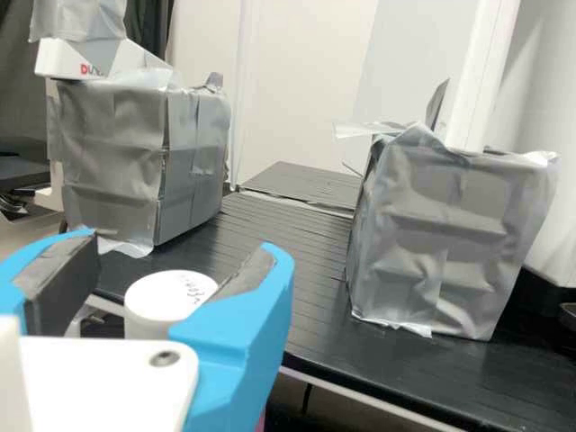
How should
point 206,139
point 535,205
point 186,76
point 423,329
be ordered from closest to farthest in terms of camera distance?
point 535,205, point 423,329, point 206,139, point 186,76

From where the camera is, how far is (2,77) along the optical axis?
1.056 metres

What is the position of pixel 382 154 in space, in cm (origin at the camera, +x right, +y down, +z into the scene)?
(5.1, -3.5, 22.1)

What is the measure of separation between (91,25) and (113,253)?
158mm

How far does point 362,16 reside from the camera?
3.364ft

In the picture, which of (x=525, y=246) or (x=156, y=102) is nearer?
(x=525, y=246)

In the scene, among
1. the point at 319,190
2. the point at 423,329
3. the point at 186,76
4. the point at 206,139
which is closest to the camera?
the point at 423,329

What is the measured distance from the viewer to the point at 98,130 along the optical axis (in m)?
0.280

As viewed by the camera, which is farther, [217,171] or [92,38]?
[217,171]

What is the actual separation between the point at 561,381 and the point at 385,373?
0.335ft

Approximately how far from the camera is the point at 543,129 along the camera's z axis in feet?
0.830

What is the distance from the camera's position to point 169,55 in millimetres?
1211

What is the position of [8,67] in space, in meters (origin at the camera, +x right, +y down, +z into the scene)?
(-0.744, -0.392, 1.040)

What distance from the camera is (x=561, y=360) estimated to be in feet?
0.779

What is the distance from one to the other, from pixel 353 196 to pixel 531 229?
0.343 metres

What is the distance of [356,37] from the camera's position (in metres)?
1.041

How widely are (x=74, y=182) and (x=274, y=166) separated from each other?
423mm

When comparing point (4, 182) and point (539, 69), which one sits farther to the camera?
point (4, 182)

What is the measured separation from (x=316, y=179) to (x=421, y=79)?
1.035 feet

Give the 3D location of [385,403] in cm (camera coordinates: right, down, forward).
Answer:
(4.5, 9.1, 19.1)

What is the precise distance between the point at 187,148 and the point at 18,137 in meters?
0.299

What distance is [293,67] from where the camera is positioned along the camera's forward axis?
1.103 metres

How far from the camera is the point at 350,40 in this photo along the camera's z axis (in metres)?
1.047
